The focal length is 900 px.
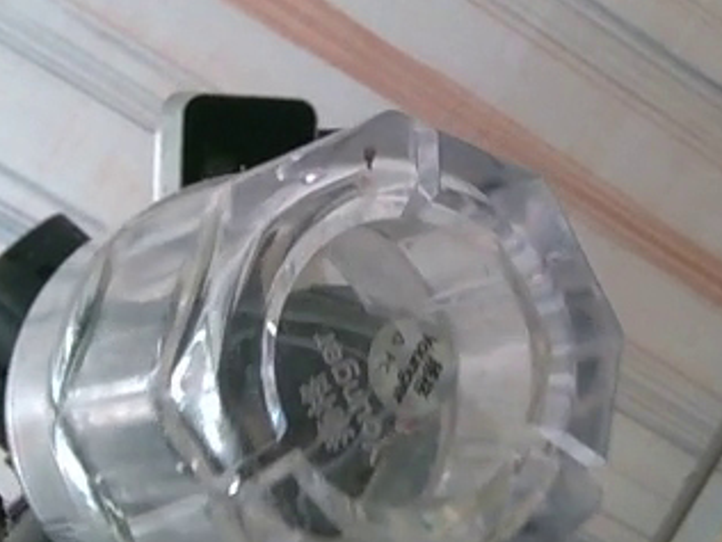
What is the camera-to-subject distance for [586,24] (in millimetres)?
618

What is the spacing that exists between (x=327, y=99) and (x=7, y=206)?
0.748 feet

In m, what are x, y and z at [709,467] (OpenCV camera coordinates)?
(0.090, 0.051, 0.227)

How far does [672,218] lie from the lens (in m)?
0.641

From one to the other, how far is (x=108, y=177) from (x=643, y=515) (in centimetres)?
46.2

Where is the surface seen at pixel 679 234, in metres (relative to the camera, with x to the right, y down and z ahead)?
(0.234, -0.027, 0.643)

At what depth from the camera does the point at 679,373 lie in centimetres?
65.9

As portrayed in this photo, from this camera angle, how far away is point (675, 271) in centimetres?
64.7

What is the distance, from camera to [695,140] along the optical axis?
0.633 metres

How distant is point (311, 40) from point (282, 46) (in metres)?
0.021

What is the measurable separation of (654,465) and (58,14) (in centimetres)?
53.2

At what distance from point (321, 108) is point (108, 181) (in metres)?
0.153

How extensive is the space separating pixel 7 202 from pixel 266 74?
194mm

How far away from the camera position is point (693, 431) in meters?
0.665

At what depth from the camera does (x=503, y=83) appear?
62.3 cm

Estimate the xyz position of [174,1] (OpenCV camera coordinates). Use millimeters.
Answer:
(-124, -181, 608)

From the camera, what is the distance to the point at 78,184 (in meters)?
0.624

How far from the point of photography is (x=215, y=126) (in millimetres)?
255
